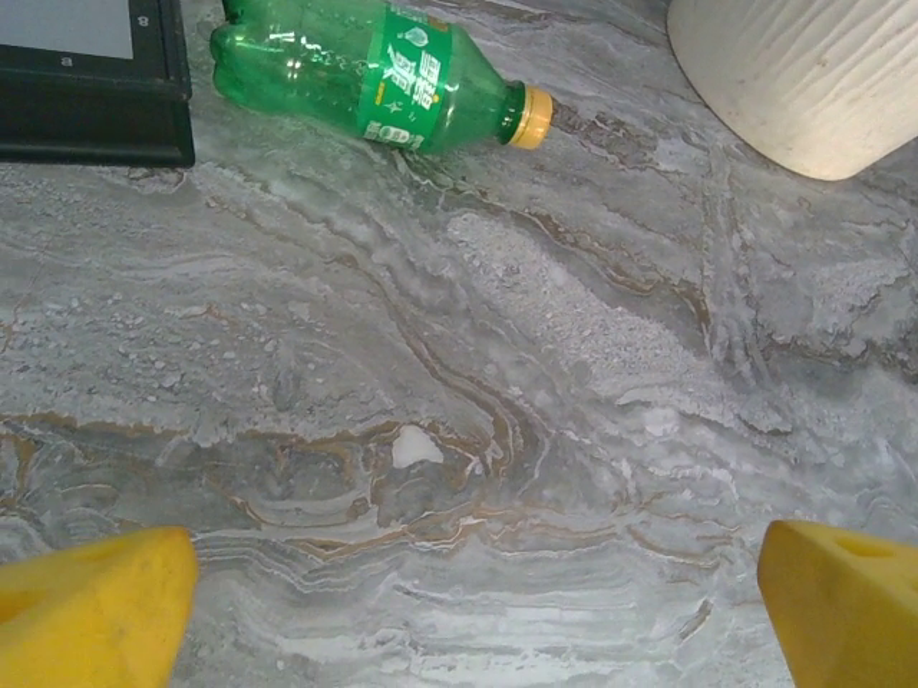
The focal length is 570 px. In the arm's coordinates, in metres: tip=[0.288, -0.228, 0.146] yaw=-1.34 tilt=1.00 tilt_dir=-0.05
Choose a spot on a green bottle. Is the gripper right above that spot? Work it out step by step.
Green bottle: at (376, 79)
Spot straight below the gripper: (330, 602)
Gap right in the image ≈ -0.015 m, after correcting for the viewing angle (in raw pixels, the point is right of the landing spot)
Gap up in the image ≈ 0.204 m
Image right, in the arm's axes = (cos(yaw), sin(yaw)) = (cos(-1.34), sin(-1.34)) = (0.229, -0.973)
Image up, in the arm's axes = (-sin(yaw), cos(yaw)) = (0.973, 0.229)
Move = gap right × image right + gap up × image up = -0.015 × (0.229, -0.973) + 0.204 × (0.973, 0.229) = (0.195, 0.061) m
Goal = tip + move = (0.288, -0.228) + (0.195, 0.061) = (0.483, -0.167) m
Distance to move = √(0.195² + 0.061²) = 0.204 m
Lined up (within 0.02 m)? 0.204 ≥ 0.02, so no
